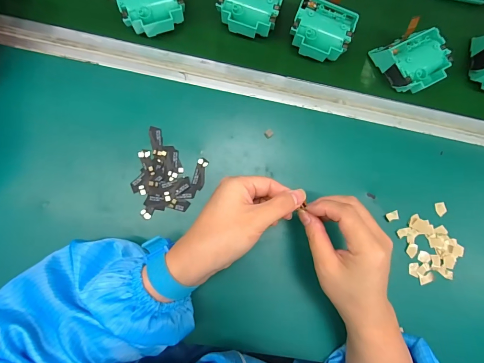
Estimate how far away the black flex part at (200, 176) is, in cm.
36.1
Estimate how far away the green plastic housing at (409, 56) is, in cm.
39.0
